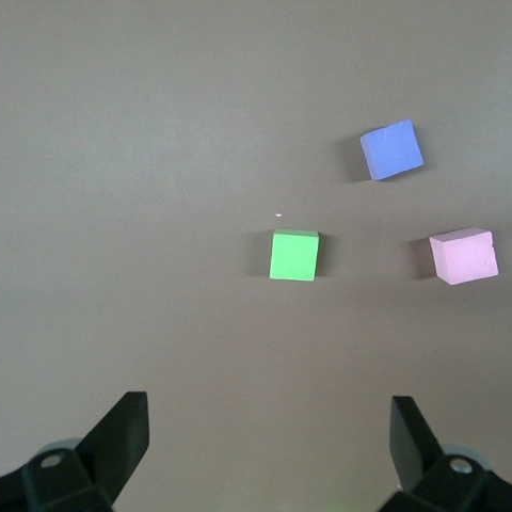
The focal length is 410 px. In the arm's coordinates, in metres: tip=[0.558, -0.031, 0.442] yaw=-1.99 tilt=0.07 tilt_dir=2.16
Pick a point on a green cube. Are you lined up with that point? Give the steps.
Green cube: at (296, 248)
Going straight down, the gripper lands at: (299, 263)
Offset right in the picture: about -0.004 m
Offset up in the picture: about 0.021 m
Picture right, in the arm's axes = (cos(yaw), sin(yaw)) = (cos(-1.99), sin(-1.99)) = (-0.407, -0.913)
Picture up, in the arm's axes = (-sin(yaw), cos(yaw)) = (0.913, -0.407)
Move = offset right * picture right + offset up * picture up = -0.004 * (-0.407, -0.913) + 0.021 * (0.913, -0.407) = (0.021, -0.005) m
New position = tip + move = (0.558, -0.031) + (0.021, -0.005) = (0.579, -0.036) m
Distance to move = sqrt(0.021^2 + (-0.005)^2) = 0.022 m
Lined up (within 0.02 m)? 0.022 >= 0.02, so no
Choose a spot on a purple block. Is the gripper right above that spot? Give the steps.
Purple block: at (390, 146)
Going straight down, the gripper lands at: (299, 263)
Offset right in the picture: about 0.118 m
Offset up in the picture: about 0.148 m
Picture right, in the arm's axes = (cos(yaw), sin(yaw)) = (cos(-1.99), sin(-1.99)) = (-0.407, -0.913)
Picture up, in the arm's axes = (-sin(yaw), cos(yaw)) = (0.913, -0.407)
Move = offset right * picture right + offset up * picture up = 0.118 * (-0.407, -0.913) + 0.148 * (0.913, -0.407) = (0.087, -0.168) m
New position = tip + move = (0.558, -0.031) + (0.087, -0.168) = (0.645, -0.199) m
Distance to move = sqrt(0.087^2 + (-0.168)^2) = 0.189 m
Lined up (within 0.02 m)? 0.189 >= 0.02, so no
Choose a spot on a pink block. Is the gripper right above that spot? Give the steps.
Pink block: at (464, 253)
Going straight down, the gripper lands at: (299, 263)
Offset right in the picture: about 0.215 m
Offset up in the picture: about 0.011 m
Picture right, in the arm's axes = (cos(yaw), sin(yaw)) = (cos(-1.99), sin(-1.99)) = (-0.407, -0.913)
Picture up, in the arm's axes = (-sin(yaw), cos(yaw)) = (0.913, -0.407)
Move = offset right * picture right + offset up * picture up = 0.215 * (-0.407, -0.913) + 0.011 * (0.913, -0.407) = (-0.077, -0.201) m
New position = tip + move = (0.558, -0.031) + (-0.077, -0.201) = (0.481, -0.232) m
Distance to move = sqrt((-0.077)^2 + (-0.201)^2) = 0.215 m
Lined up (within 0.02 m)? 0.215 >= 0.02, so no
